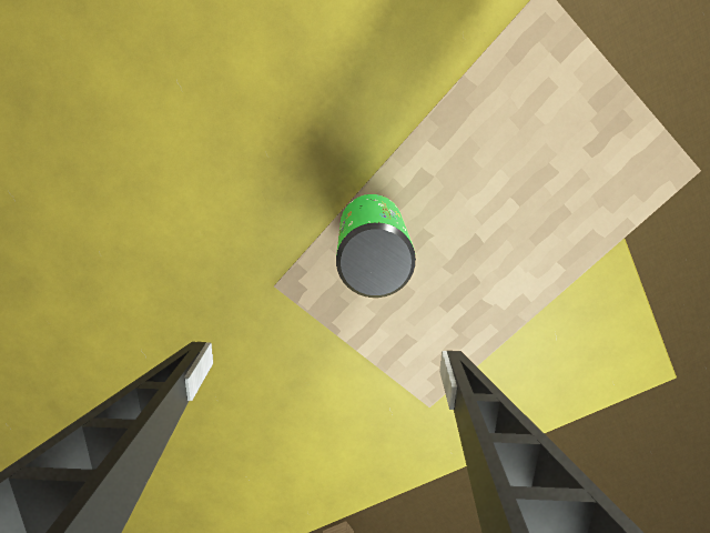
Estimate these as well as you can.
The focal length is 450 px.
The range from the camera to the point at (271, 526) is 64.3 cm.
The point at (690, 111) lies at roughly 120.1 cm from the camera.
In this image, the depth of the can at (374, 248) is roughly 36.7 cm.
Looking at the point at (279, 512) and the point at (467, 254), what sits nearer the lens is the point at (467, 254).
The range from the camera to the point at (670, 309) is 140.3 cm.
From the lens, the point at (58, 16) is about 41.9 cm away.
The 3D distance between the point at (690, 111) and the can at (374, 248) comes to 126.9 cm.
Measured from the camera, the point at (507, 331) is 53.1 cm away.
